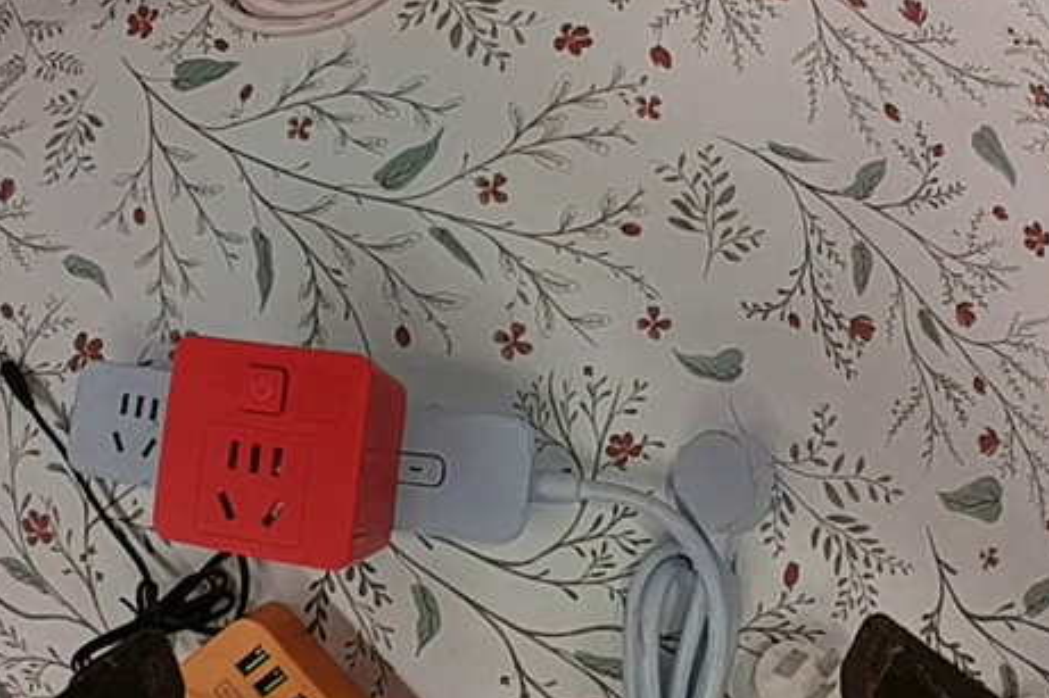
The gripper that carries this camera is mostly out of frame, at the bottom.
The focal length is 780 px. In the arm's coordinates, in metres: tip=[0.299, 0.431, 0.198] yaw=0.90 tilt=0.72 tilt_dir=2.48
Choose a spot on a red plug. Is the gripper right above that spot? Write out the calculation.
Red plug: pixel (283, 437)
Going straight down, the gripper lands at: (514, 566)
Gap right in the image ≈ -0.060 m
Gap up in the image ≈ 0.042 m
Image right, in the arm's axes = (cos(yaw), sin(yaw)) = (cos(0.90), sin(0.90)) = (0.622, 0.783)
Image up, in the arm's axes = (-sin(yaw), cos(yaw)) = (-0.783, 0.622)
Move = gap right * image right + gap up * image up = -0.060 * (0.622, 0.783) + 0.042 * (-0.783, 0.622) = (-0.070, -0.021) m
New position = tip + move = (0.299, 0.431) + (-0.070, -0.021) = (0.229, 0.410) m
Length of the move = sqrt((-0.070)^2 + (-0.021)^2) = 0.073 m
Lined up (within 0.02 m)? 0.073 >= 0.02, so no
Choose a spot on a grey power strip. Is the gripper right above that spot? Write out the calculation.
Grey power strip: pixel (465, 476)
Going straight down, the gripper lands at: (514, 566)
Gap right in the image ≈ -0.015 m
Gap up in the image ≈ 0.034 m
Image right, in the arm's axes = (cos(yaw), sin(yaw)) = (cos(0.90), sin(0.90)) = (0.622, 0.783)
Image up, in the arm's axes = (-sin(yaw), cos(yaw)) = (-0.783, 0.622)
Move = gap right * image right + gap up * image up = -0.015 * (0.622, 0.783) + 0.034 * (-0.783, 0.622) = (-0.036, 0.009) m
New position = tip + move = (0.299, 0.431) + (-0.036, 0.009) = (0.263, 0.440) m
Length of the move = sqrt((-0.036)^2 + 0.009^2) = 0.037 m
Lined up (within 0.02 m)? 0.037 >= 0.02, so no
